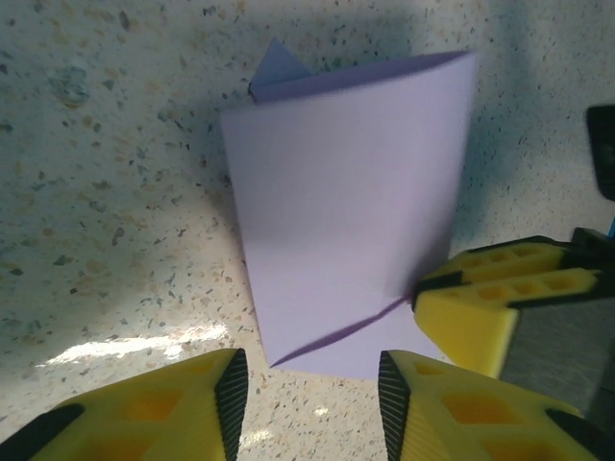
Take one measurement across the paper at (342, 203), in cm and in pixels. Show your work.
Actual span ≈ 13.0 cm
Edges: (334, 374), (349, 68)
Span in pixels = √((349 - 334)² + (374 - 68)²) = 306 px
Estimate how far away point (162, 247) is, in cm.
10.6
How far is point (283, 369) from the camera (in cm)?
15.2
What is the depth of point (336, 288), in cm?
15.6
